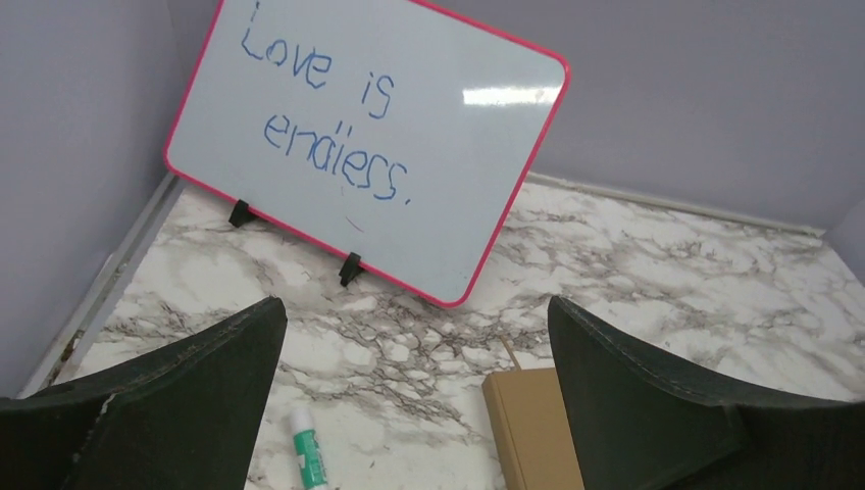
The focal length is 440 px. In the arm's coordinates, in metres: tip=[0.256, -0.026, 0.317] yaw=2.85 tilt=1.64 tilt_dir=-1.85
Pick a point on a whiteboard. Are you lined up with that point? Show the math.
Whiteboard: at (364, 116)
Going straight down, the gripper lands: below the image
Error right in the image ≈ -0.038 m
Error up in the image ≈ 0.369 m
Image right, in the arm's axes = (cos(yaw), sin(yaw)) = (cos(2.85), sin(2.85)) = (-0.958, 0.287)
Image up, in the arm's axes = (-sin(yaw), cos(yaw)) = (-0.287, -0.958)
Move = error right × image right + error up × image up = -0.038 × (-0.958, 0.287) + 0.369 × (-0.287, -0.958) = (-0.069, -0.364) m
New position = tip + move = (0.256, -0.026) + (-0.069, -0.364) = (0.187, -0.390) m
Length of the move = √((-0.069)² + (-0.364)²) = 0.370 m
Lined up (within 0.02 m)? 0.370 ≥ 0.02, so no
